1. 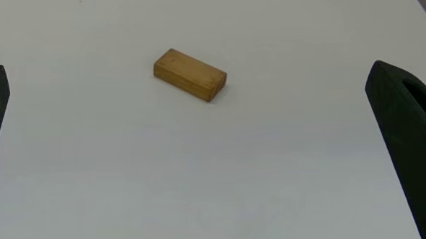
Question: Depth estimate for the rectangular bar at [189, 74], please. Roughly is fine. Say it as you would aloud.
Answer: forty centimetres

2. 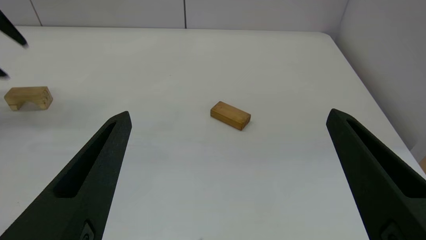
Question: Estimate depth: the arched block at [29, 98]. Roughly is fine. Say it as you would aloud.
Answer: forty-one centimetres

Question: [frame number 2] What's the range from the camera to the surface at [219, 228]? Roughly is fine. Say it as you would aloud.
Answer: twenty-eight centimetres

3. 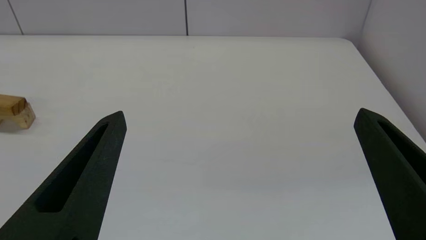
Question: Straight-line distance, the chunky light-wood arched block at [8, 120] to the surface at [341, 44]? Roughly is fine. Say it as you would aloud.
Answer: sixty-five centimetres

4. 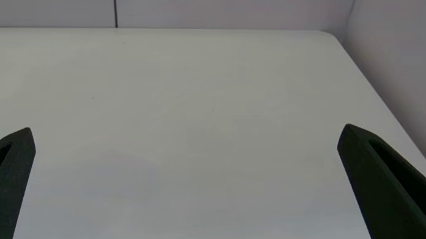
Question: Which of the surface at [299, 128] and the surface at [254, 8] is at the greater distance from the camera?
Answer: the surface at [254, 8]

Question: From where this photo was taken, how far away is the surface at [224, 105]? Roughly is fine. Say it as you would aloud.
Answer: fifty-one centimetres

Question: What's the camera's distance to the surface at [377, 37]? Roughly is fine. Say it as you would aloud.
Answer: sixty-four centimetres

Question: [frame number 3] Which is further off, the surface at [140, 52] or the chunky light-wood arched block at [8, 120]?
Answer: the surface at [140, 52]

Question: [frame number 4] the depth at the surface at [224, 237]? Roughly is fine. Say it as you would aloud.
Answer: thirty-four centimetres

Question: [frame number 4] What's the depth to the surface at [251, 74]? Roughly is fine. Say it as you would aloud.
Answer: fifty-eight centimetres

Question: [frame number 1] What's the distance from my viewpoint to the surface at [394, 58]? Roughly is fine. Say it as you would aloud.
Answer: forty-seven centimetres

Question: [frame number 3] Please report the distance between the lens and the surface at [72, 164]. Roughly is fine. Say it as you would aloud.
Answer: nine centimetres

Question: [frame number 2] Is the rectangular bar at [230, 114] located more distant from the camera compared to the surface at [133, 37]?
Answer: no

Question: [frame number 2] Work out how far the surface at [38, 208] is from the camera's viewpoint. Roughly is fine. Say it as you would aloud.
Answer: seven centimetres

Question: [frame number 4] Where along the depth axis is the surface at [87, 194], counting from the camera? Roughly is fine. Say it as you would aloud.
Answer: thirty-six centimetres

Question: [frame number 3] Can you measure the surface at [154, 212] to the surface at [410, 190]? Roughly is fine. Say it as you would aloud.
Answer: twenty-eight centimetres

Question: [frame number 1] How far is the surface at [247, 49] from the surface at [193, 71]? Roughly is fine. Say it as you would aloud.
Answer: eight centimetres

